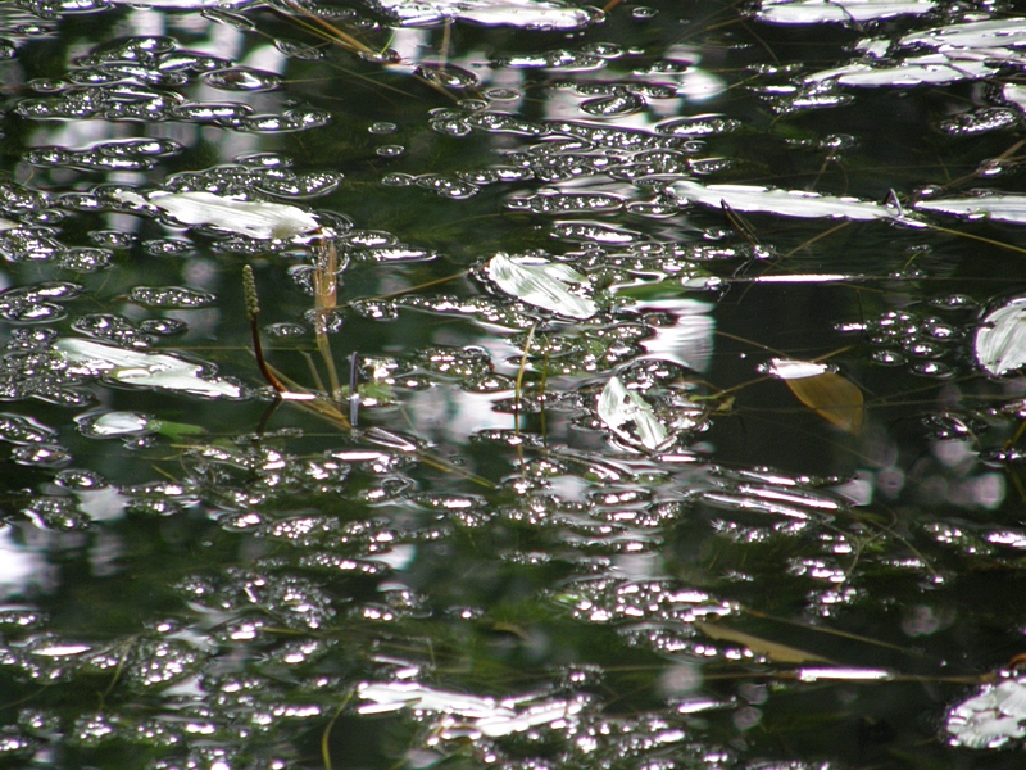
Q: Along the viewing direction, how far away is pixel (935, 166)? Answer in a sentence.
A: Pixel (935, 166) is at a depth of 39.2 inches.
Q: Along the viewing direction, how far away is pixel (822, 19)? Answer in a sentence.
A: Pixel (822, 19) is at a depth of 47.0 inches.
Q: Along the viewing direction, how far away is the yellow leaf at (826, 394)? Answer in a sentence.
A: The yellow leaf at (826, 394) is at a depth of 31.4 inches.
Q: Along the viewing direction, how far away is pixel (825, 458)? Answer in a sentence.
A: Pixel (825, 458) is at a depth of 30.1 inches.
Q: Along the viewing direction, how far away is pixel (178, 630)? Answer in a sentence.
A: Pixel (178, 630) is at a depth of 27.0 inches.
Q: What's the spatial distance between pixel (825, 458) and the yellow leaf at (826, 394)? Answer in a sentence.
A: Pixel (825, 458) and the yellow leaf at (826, 394) are 1.8 inches apart.
